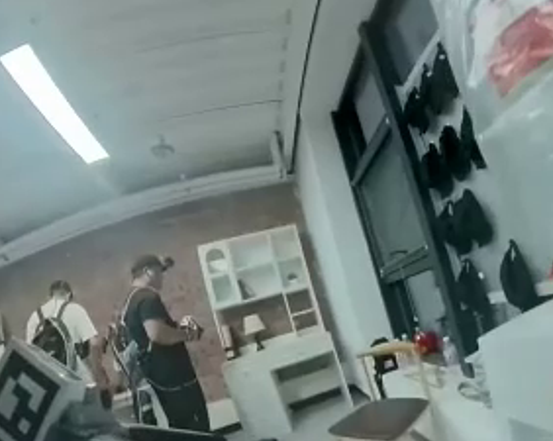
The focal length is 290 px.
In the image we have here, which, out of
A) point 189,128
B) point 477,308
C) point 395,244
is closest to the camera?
point 477,308

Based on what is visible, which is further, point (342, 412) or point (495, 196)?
point (342, 412)

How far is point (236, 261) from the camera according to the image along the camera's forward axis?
324.9 centimetres

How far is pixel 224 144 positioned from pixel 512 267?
304.6cm

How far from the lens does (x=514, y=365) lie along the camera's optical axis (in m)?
0.20

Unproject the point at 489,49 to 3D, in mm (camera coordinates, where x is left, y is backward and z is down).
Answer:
(-185, -238, -184)

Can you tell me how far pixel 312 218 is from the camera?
3.04 m

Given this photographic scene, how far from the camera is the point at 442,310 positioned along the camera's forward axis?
161.1cm

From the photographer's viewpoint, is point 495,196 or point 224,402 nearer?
point 495,196

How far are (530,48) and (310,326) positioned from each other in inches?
124.32

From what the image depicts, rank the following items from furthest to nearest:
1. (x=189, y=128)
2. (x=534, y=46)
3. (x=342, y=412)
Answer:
1. (x=189, y=128)
2. (x=342, y=412)
3. (x=534, y=46)

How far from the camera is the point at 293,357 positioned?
2806mm

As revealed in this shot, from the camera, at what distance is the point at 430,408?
99.6 centimetres

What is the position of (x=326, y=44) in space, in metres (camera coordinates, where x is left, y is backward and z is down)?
(-0.256, -2.015, -1.210)

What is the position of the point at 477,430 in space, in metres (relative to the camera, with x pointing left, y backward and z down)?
(-0.661, -0.701, 0.732)

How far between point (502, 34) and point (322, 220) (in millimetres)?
2458

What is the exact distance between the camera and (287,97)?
108.43 inches

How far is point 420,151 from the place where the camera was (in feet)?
4.77

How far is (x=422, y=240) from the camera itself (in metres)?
1.51

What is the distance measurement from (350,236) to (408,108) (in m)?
1.15

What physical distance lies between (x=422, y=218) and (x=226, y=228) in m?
2.52

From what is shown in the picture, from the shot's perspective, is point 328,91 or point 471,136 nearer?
point 471,136

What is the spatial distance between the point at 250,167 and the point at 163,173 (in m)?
0.96
